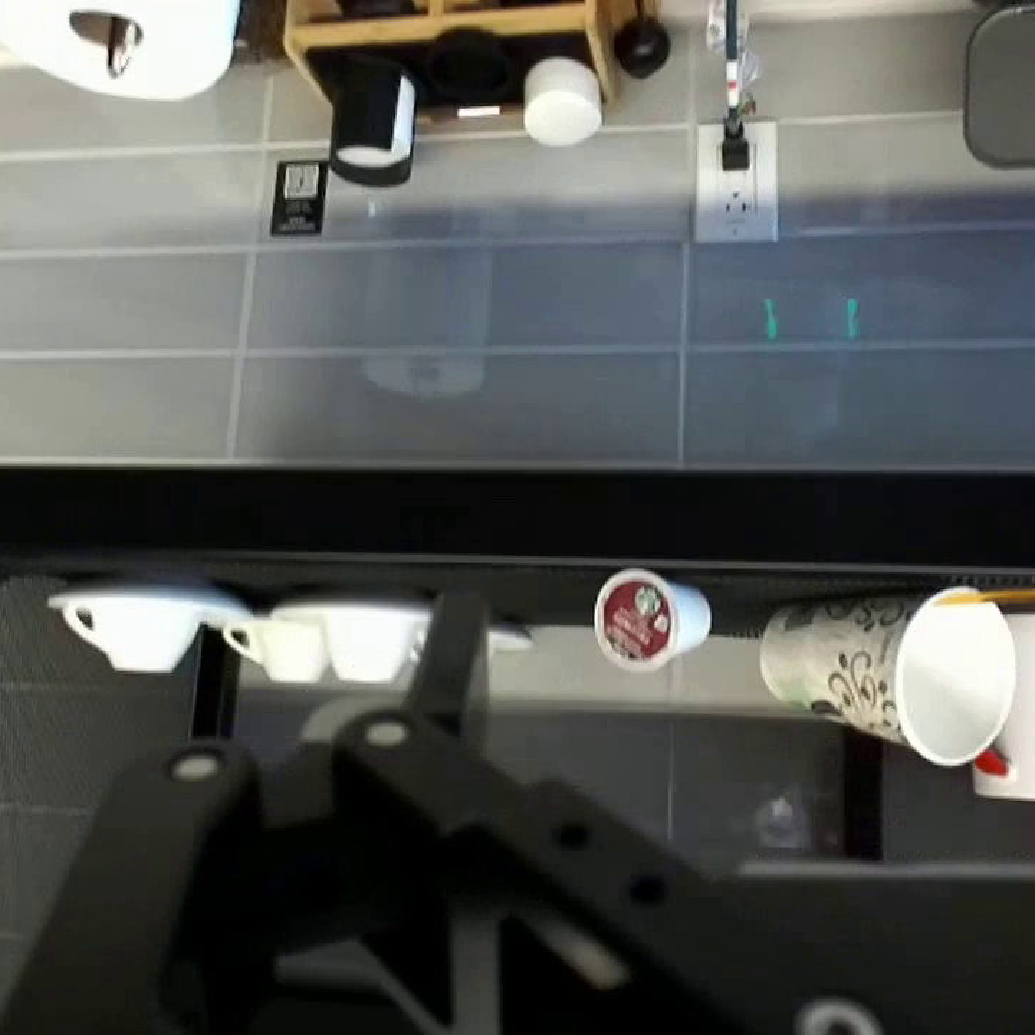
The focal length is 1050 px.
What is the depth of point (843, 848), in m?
0.78
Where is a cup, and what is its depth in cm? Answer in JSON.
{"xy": [884, 669], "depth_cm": 50.7}
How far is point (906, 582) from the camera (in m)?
0.51
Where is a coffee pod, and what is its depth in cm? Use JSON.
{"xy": [651, 621], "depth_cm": 51.2}
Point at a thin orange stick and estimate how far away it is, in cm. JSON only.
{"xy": [1019, 595], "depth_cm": 51.3}
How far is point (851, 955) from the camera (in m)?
0.08
